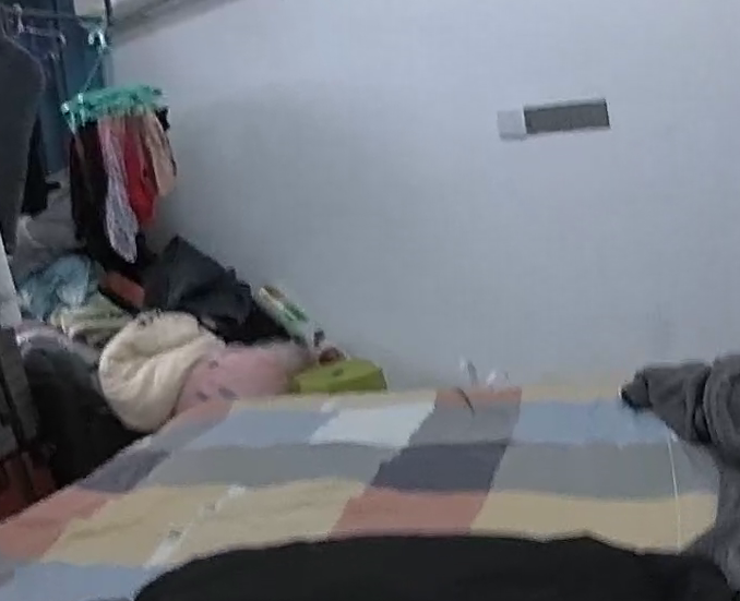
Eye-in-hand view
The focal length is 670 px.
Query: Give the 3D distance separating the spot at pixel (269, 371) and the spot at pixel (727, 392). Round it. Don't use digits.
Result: One hundred fifty-two centimetres.
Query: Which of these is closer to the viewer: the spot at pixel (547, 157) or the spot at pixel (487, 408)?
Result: The spot at pixel (487, 408).
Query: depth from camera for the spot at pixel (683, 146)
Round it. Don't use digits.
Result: One hundred eighty-three centimetres.
